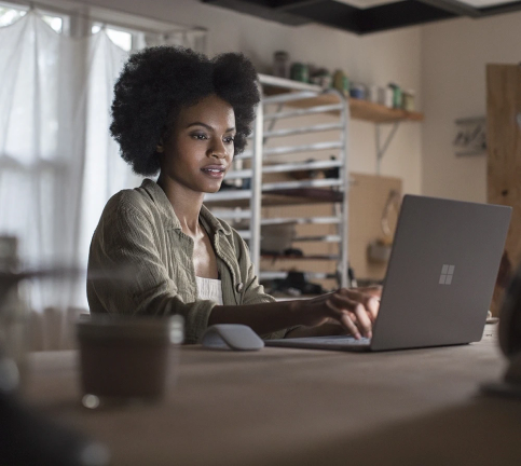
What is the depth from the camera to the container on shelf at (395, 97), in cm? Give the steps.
Edges: (393, 83), (399, 108)
Physical size parallel to the image plane: about 17.5 cm
Apparent size = sqrt((399 - 393)^2 + (108 - 83)^2) = 26 px
Focal length: about 800 px
Distance = focal length * physical size / apparent size = 800 * 17.5 / 26 = 538.5 cm
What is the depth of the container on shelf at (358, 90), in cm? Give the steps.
Edges: (349, 91), (366, 91)
Physical size parallel to the image plane: about 10.9 cm
Apparent size = 366 - 349 = 17 px
Distance = focal length * physical size / apparent size = 800 * 10.9 / 17 = 512.9 cm
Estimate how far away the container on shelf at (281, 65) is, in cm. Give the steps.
Edges: (281, 50), (281, 77)
Physical size parallel to the image plane: about 15.9 cm
Apparent size = 77 - 50 = 27 px
Distance = focal length * physical size / apparent size = 800 * 15.9 / 27 = 471.1 cm
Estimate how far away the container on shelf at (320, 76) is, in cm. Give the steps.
Edges: (309, 78), (331, 78)
Physical size parallel to the image plane: about 13.7 cm
Apparent size = 331 - 309 = 22 px
Distance = focal length * physical size / apparent size = 800 * 13.7 / 22 = 498.2 cm
